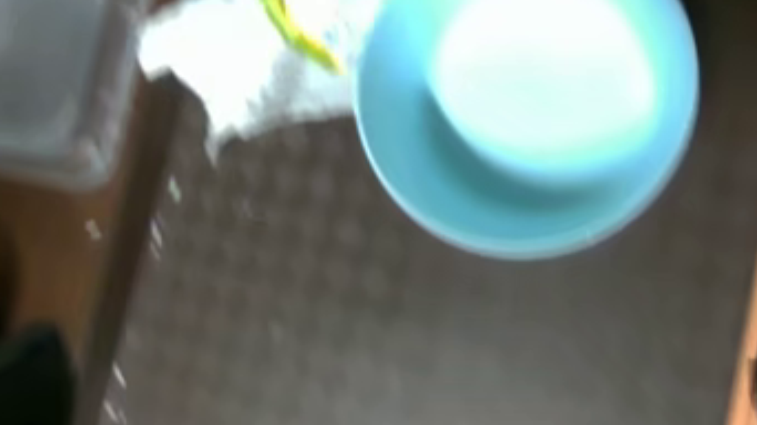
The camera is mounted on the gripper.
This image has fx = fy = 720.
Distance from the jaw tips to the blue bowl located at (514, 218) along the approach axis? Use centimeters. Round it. Approx. 16 centimeters
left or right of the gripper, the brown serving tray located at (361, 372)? Left
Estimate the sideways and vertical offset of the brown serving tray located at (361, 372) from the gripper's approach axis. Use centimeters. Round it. Left by 2 centimeters and down by 15 centimeters
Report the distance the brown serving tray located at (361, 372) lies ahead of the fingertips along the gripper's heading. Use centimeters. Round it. Approx. 16 centimeters
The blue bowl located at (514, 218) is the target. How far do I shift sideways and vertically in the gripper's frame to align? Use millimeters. Right by 42 millimeters and down by 78 millimeters
